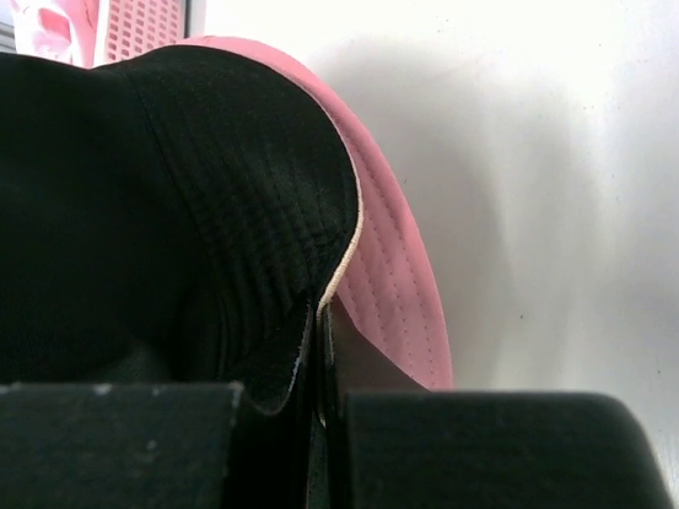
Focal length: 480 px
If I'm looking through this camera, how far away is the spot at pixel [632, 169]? 19.1 centimeters
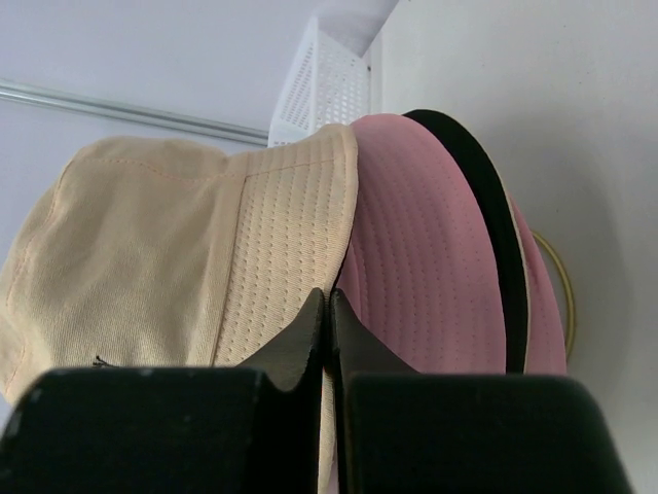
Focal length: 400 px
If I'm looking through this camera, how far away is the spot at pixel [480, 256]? 16.8 centimeters
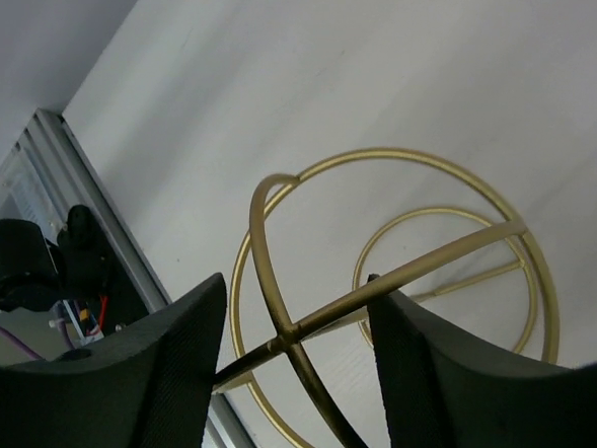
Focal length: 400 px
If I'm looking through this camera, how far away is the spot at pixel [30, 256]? 39.7 centimeters
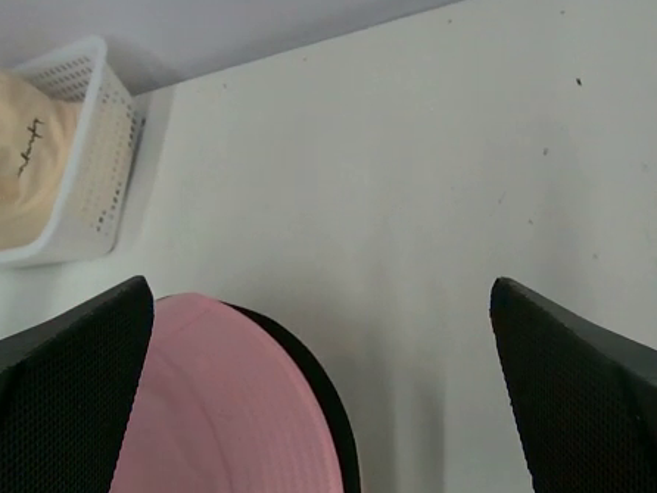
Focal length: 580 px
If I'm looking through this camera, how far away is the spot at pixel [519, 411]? 13.0 centimeters
